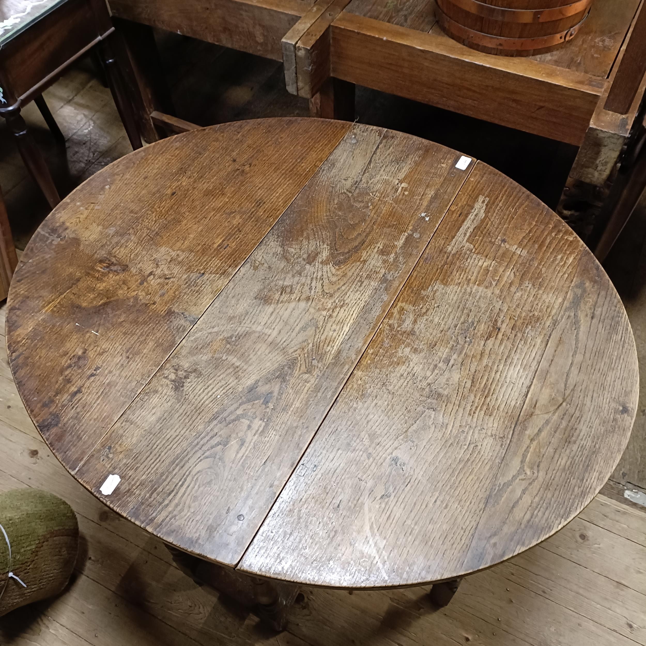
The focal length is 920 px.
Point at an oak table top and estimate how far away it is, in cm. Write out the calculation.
Pixel: (323, 354)
Edges: (11, 295), (635, 408)
Span in the image = sqrt((635 - 11)^2 + (408 - 295)^2) = 634 px
Actual span: about 104.6 cm
Distance = focal length * actual span / span in the image = 920 * 104.6 / 634 = 151.8 cm
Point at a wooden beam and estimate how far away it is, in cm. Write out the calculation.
Pixel: (464, 77)
Edges: (332, 43), (592, 112)
Span in the image = sqrt((592 - 332)^2 + (112 - 43)^2) = 269 px
Actual span: about 56.0 cm
Distance = focal length * actual span / span in the image = 920 * 56.0 / 269 = 191.5 cm
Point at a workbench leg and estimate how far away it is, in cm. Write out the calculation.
Pixel: (143, 76)
Edges: (130, 21), (158, 139)
Span in the image = sqrt((158 - 130)^2 + (139 - 21)^2) = 121 px
Actual span: about 32.3 cm
Distance = focal length * actual span / span in the image = 920 * 32.3 / 121 = 245.6 cm
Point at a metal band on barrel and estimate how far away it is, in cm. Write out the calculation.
Pixel: (503, 40)
Edges: (441, 26), (573, 37)
Span in the image = sqrt((573 - 441)^2 + (37 - 26)^2) = 132 px
Actual span: about 26.9 cm
Distance = focal length * actual span / span in the image = 920 * 26.9 / 132 = 187.5 cm
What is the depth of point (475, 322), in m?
1.543
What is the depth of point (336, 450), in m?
1.431
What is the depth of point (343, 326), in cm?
155.2
